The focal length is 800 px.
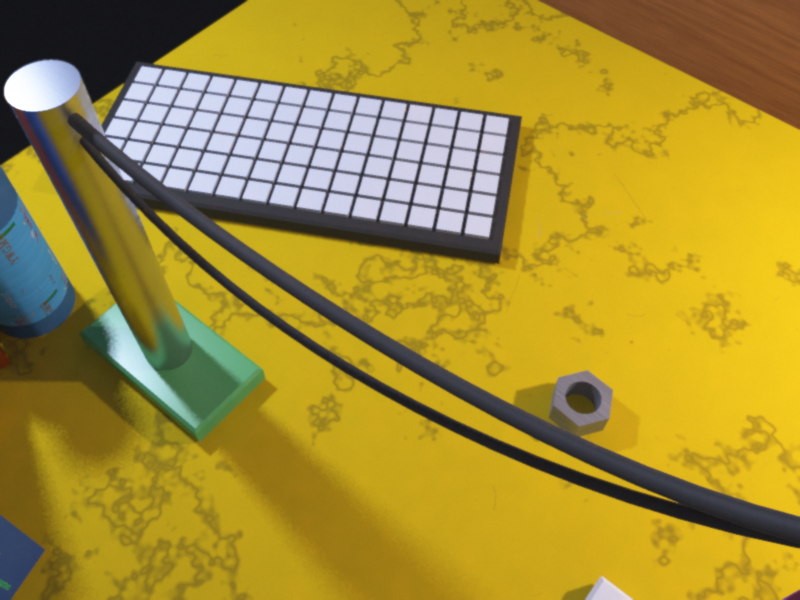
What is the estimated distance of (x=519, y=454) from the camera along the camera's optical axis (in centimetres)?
24.2

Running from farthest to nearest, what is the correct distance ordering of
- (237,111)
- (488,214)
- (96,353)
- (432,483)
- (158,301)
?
(237,111) > (488,214) > (96,353) > (432,483) > (158,301)

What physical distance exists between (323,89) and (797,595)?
1.622 feet

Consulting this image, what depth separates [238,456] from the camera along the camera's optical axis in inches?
17.93

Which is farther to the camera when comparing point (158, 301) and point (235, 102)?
point (235, 102)

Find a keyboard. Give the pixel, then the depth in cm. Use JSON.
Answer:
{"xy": [321, 159], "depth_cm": 55.8}

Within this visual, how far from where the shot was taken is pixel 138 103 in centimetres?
58.7

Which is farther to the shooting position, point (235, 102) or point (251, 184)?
point (235, 102)

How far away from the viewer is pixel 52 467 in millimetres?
451

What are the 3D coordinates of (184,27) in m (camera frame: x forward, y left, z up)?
(2.042, 0.553, 0.699)

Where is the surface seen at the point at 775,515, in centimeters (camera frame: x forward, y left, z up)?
(17.6, -8.3, -4.8)

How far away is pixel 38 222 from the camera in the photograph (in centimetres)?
54.7

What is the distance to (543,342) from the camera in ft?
1.634

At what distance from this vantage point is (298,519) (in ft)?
1.429

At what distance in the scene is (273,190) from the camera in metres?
0.546

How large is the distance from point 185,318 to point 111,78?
64.99 inches

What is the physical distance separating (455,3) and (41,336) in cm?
42.8

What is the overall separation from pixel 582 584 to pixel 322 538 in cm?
14.0
